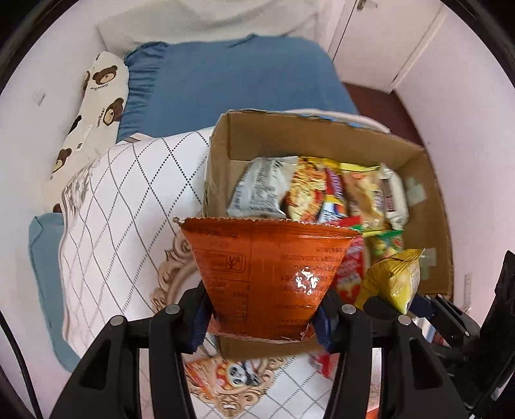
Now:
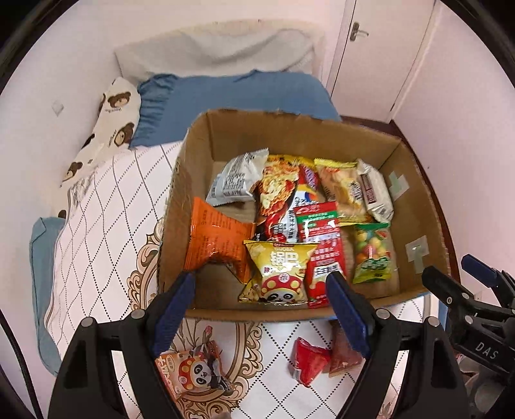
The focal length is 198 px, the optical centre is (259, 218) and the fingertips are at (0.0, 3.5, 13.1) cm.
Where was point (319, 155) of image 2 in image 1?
[345, 160]
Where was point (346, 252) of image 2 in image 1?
[365, 262]
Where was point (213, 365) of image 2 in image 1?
[245, 365]
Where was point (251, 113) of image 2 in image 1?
[280, 116]
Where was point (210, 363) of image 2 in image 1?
[243, 364]
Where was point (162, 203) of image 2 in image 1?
[178, 214]
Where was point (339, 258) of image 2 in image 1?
[360, 269]
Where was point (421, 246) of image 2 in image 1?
[429, 256]
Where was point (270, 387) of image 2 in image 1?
[293, 375]
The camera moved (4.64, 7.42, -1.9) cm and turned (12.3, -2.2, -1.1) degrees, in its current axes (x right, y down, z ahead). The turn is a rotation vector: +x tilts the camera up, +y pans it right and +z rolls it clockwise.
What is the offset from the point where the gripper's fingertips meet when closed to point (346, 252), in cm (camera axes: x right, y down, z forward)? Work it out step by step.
Match in image 1: (365, 262)
Lens distortion: significant, but it mostly cancels in the depth
Without the rotation = (365, 262) rotated by (-12.3, 2.2, 1.1) degrees = (382, 314)
Parallax in y = 314 - 252 = 62 px
Pixels from centre = 314 - 218 = 96 px
Depth = (focal length × move down - pixels from centre × move ahead) / parallax = (198 × 7.42 - 96 × (-1.9)) / 62 = (1469.16 - (-182.4)) / 62 = 1651.56 / 62 = 26.6 cm
Right of the camera ≈ 12.6 cm
Down from the camera ≈ 4.8 cm
From the fingertips = (right, down, depth) - fingertips = (12.6, 4.8, 26.6) - (0.0, 3.5, 13.1) = (12.6, 1.3, 13.5) cm
Is that point where the fingertips would close? no
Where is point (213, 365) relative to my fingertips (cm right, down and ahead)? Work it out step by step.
Match in image 1: (245, 365)
Lens distortion: too large to triangulate
Depth ≈ 21.0 cm
Right of the camera ≈ -6.3 cm
Down from the camera ≈ 20.0 cm
From the fingertips = (right, down, depth) - fingertips = (-6.3, 20.0, 21.0) - (0.0, 3.5, 13.1) = (-6.3, 16.5, 7.9) cm
Is that point where the fingertips would close? no
